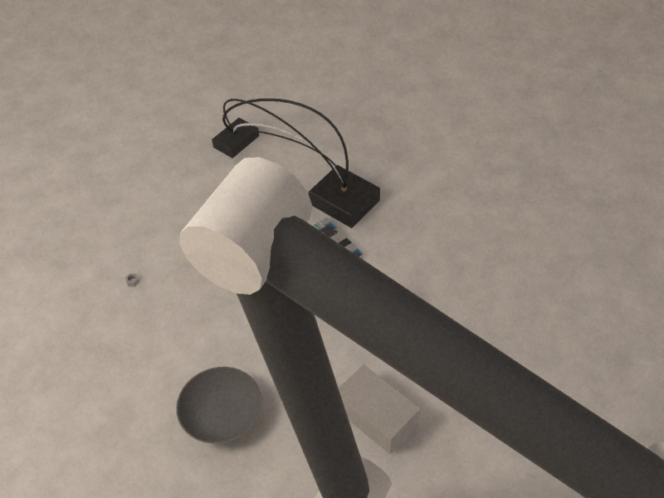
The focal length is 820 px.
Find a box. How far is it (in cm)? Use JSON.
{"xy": [378, 408], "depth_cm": 149.8}
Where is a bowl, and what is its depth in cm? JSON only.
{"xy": [219, 405], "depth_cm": 157.6}
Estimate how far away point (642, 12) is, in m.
2.33
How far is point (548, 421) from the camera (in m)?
0.77
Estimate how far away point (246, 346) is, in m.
1.66
